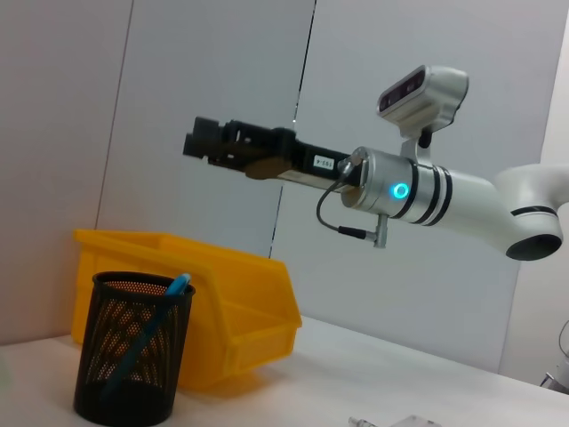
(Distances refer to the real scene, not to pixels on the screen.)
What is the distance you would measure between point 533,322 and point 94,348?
7.072 ft

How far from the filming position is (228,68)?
776 millimetres

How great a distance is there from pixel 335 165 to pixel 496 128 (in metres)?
0.419

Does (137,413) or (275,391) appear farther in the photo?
(275,391)

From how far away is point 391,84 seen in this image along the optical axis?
0.890 meters

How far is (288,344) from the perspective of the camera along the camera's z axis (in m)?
0.575

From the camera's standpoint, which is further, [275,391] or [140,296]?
[275,391]

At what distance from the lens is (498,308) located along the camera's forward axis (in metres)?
0.805

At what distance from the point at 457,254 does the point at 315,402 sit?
398mm

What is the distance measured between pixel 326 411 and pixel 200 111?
1.389 ft

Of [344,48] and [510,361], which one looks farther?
[510,361]

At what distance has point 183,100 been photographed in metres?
0.707

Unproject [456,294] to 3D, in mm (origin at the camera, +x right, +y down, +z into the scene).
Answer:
(270, 120, 830)

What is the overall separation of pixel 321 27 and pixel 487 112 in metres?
0.321

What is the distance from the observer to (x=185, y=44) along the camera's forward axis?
69.2 cm

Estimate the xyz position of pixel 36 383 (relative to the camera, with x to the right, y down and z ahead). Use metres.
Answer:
(-0.207, 0.143, 0.467)

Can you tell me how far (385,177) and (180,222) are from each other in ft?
1.107

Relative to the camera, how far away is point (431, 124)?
1.704 feet

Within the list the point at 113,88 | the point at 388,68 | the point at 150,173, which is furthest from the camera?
the point at 388,68

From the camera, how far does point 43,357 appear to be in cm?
53.1

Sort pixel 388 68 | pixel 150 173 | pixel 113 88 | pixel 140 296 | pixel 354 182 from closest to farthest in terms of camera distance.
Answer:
pixel 140 296 → pixel 354 182 → pixel 113 88 → pixel 150 173 → pixel 388 68

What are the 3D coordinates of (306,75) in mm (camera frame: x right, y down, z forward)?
(48, -248, 957)

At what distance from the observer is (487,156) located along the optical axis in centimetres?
82.3
